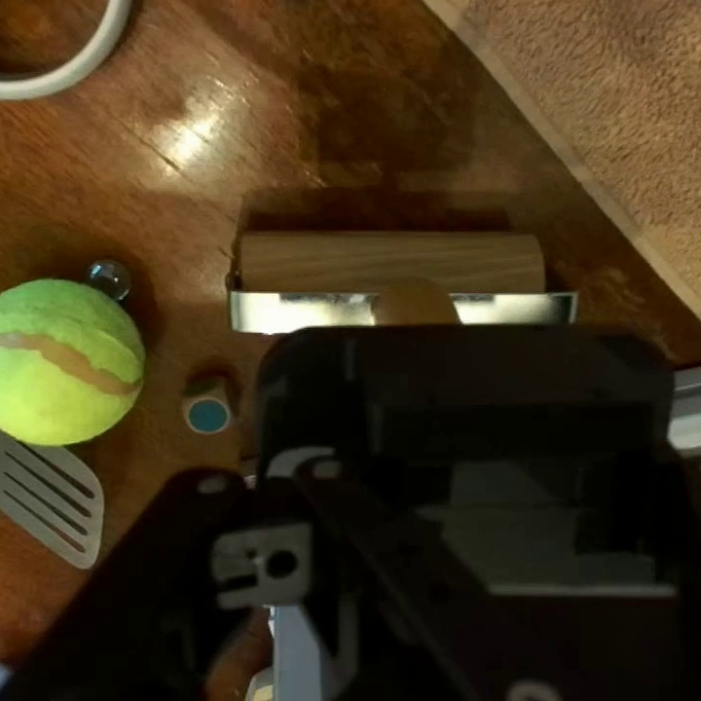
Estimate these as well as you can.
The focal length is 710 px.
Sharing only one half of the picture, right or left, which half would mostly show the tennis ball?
left
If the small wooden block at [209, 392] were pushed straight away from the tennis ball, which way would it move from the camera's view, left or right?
right
